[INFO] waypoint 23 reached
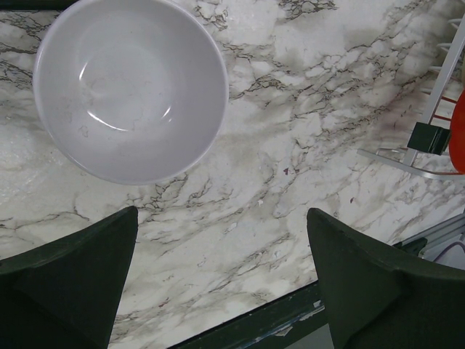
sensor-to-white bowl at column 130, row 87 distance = 20 cm
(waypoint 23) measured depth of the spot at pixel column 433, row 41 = 37 cm
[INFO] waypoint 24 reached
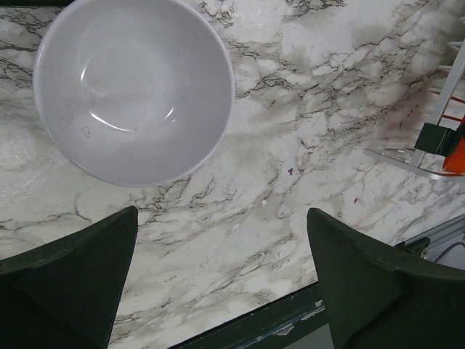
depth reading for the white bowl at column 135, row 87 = 20 cm
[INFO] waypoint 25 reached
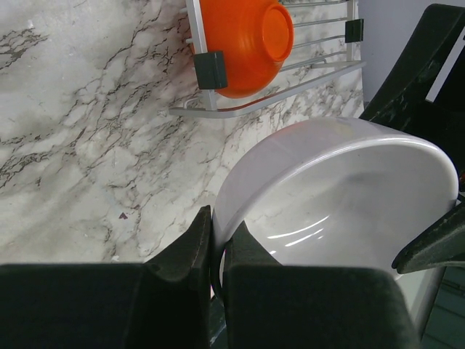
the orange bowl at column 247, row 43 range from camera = 24 cm
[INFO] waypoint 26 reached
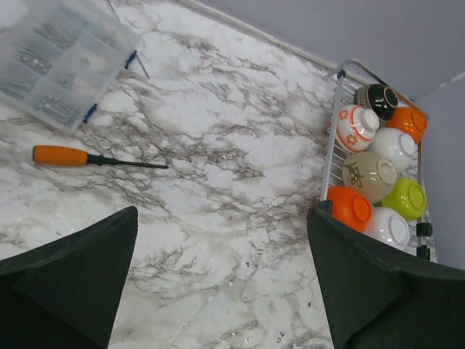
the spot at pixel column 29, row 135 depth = 39 cm
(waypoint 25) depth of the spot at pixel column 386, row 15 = 58 cm
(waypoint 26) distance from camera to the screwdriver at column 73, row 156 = 39 cm
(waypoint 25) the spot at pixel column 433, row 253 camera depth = 12 cm
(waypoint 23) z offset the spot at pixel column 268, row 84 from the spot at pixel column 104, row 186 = 4 cm
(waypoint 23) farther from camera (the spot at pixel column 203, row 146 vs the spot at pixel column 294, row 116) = the spot at pixel column 294, row 116
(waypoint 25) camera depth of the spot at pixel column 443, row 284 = 236 cm
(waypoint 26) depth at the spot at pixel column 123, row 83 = 47 cm
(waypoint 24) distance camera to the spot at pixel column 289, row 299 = 44 cm
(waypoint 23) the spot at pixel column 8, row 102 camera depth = 18 cm
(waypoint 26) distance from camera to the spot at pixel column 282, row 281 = 52 cm
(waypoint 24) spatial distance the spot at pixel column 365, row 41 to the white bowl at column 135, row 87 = 24 cm
